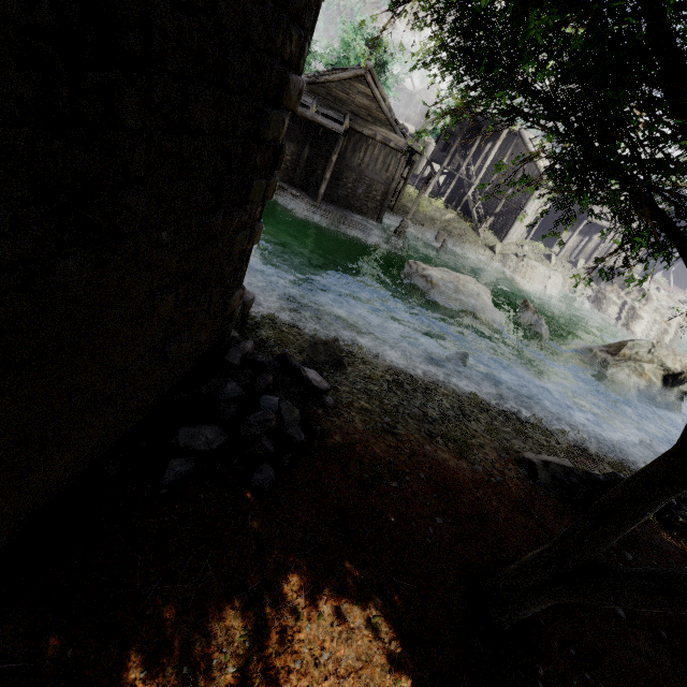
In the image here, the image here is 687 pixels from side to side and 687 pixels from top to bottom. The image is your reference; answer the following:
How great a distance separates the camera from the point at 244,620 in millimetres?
3740

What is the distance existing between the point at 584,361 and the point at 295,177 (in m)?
22.9

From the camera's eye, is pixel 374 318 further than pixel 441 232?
No

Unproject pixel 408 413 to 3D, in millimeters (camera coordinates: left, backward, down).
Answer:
(-1656, -8758, 1793)

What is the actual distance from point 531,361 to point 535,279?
629 inches

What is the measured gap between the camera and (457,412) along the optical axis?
9.94 m

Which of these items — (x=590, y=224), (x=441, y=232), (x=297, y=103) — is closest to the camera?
(x=297, y=103)

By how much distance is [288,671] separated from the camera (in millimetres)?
3547

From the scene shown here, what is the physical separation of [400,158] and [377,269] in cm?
981

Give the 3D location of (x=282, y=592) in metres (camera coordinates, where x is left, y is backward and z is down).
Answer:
(0.72, -4.08, 2.95)

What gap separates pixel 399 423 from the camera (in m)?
8.13

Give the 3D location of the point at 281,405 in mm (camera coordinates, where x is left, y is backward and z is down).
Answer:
(1102, -6133, 1102)

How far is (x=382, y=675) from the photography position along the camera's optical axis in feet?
12.4

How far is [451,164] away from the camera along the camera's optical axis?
3769cm

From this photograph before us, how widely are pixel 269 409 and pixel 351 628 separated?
3.24m

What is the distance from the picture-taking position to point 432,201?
36375 millimetres

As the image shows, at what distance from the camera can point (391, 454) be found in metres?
6.82

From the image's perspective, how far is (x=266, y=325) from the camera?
34.9 ft

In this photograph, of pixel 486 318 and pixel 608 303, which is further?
pixel 608 303

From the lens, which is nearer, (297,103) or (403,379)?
(297,103)

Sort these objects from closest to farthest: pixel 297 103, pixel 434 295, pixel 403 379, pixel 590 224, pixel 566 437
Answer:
pixel 297 103 < pixel 403 379 < pixel 566 437 < pixel 434 295 < pixel 590 224

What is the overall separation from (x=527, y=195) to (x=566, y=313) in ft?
40.8

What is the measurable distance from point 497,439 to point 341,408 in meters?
4.55
